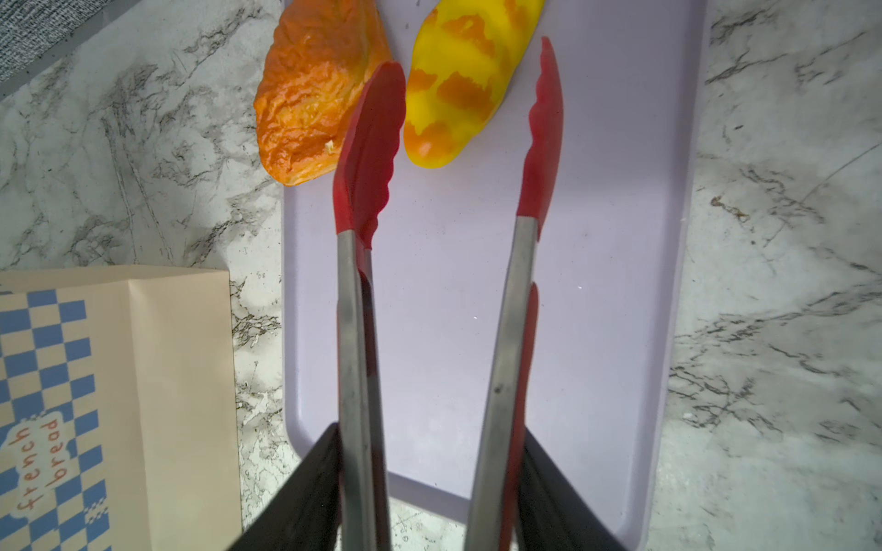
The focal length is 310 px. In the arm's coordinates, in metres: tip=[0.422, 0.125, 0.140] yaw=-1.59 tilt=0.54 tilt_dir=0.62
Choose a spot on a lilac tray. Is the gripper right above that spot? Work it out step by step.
Lilac tray: at (629, 48)
Where the gripper would land: (431, 443)
Error right in the picture ≈ 0.075 m
Error up in the picture ≈ 0.162 m
Picture right, in the arm's axes = (cos(yaw), sin(yaw)) = (cos(-1.59), sin(-1.59)) = (-0.019, -1.000)
Picture up, in the arm's axes = (-sin(yaw), cos(yaw)) = (1.000, -0.019)
Move = error right * picture right + error up * picture up = 0.075 * (-0.019, -1.000) + 0.162 * (1.000, -0.019) = (0.161, -0.078) m
Target = tip + move = (0.422, 0.125) + (0.161, -0.078) = (0.583, 0.047) m
Distance to move = sqrt(0.161^2 + (-0.078)^2) = 0.179 m
Lined up (within 0.02 m)? 0.179 >= 0.02, so no
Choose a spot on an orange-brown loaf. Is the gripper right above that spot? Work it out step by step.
Orange-brown loaf: at (329, 48)
Where the gripper would land: (431, 443)
Error right in the picture ≈ -0.091 m
Error up in the picture ≈ 0.168 m
Picture right, in the arm's axes = (cos(yaw), sin(yaw)) = (cos(-1.59), sin(-1.59)) = (-0.019, -1.000)
Picture up, in the arm's axes = (-sin(yaw), cos(yaw)) = (1.000, -0.019)
Move = error right * picture right + error up * picture up = -0.091 * (-0.019, -1.000) + 0.168 * (1.000, -0.019) = (0.170, 0.088) m
Target = tip + move = (0.422, 0.125) + (0.170, 0.088) = (0.592, 0.213) m
Distance to move = sqrt(0.170^2 + 0.088^2) = 0.191 m
Lined up (within 0.02 m)? 0.191 >= 0.02, so no
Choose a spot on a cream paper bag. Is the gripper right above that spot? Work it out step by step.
Cream paper bag: at (121, 458)
Where the gripper would land: (431, 443)
Error right in the picture ≈ -0.257 m
Error up in the picture ≈ -0.089 m
Picture right, in the arm's axes = (cos(yaw), sin(yaw)) = (cos(-1.59), sin(-1.59)) = (-0.019, -1.000)
Picture up, in the arm's axes = (-sin(yaw), cos(yaw)) = (1.000, -0.019)
Move = error right * picture right + error up * picture up = -0.257 * (-0.019, -1.000) + (-0.089) * (1.000, -0.019) = (-0.084, 0.259) m
Target = tip + move = (0.422, 0.125) + (-0.084, 0.259) = (0.338, 0.384) m
Distance to move = sqrt((-0.084)^2 + 0.259^2) = 0.272 m
Lined up (within 0.02 m)? 0.272 >= 0.02, so no
